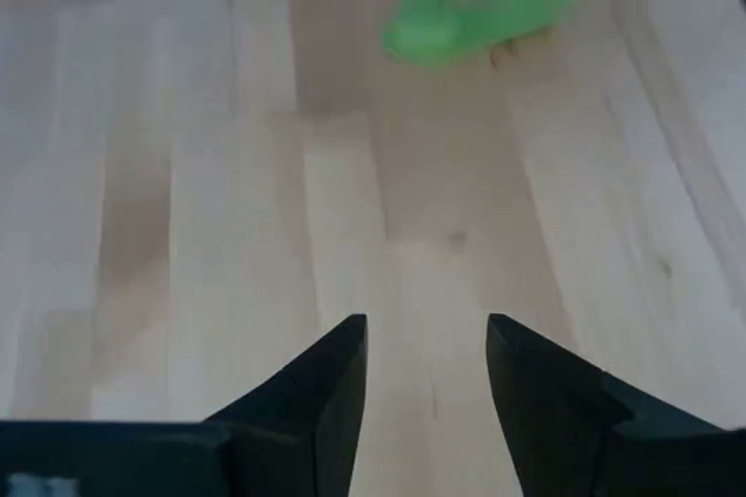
Is the green measuring cup at a distance of less than 0.1 metres from the tips of the gripper fingers? Answer: Nope
